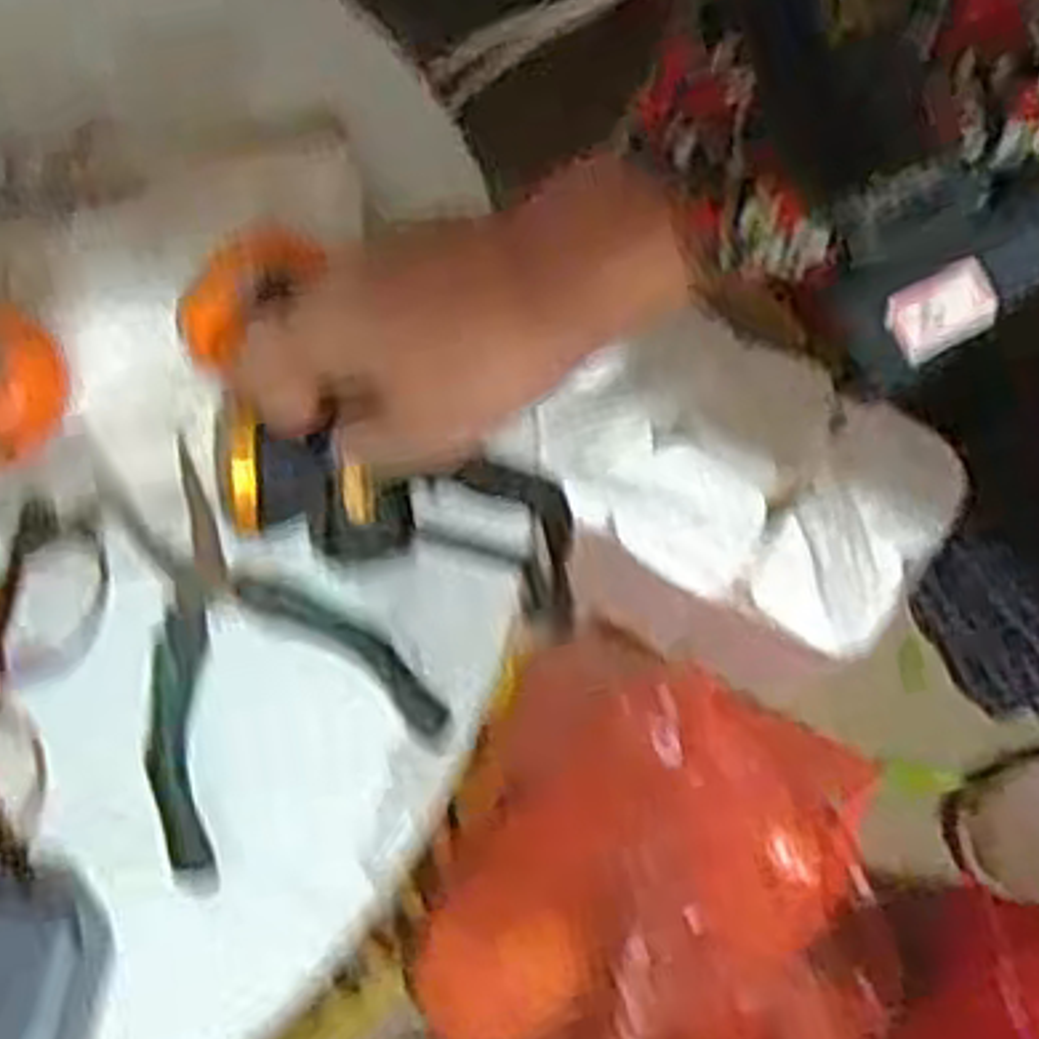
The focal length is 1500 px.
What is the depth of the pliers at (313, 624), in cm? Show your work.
Edges: (92, 454), (447, 735)
Physical size parallel to the image plane: about 16.5 cm
Size in pixels = sqrt((447 - 92)^2 + (735 - 454)^2) = 453 px
Depth = focal length * physical size / size in pixels = 1500 * 16.5 / 453 = 54.6 cm
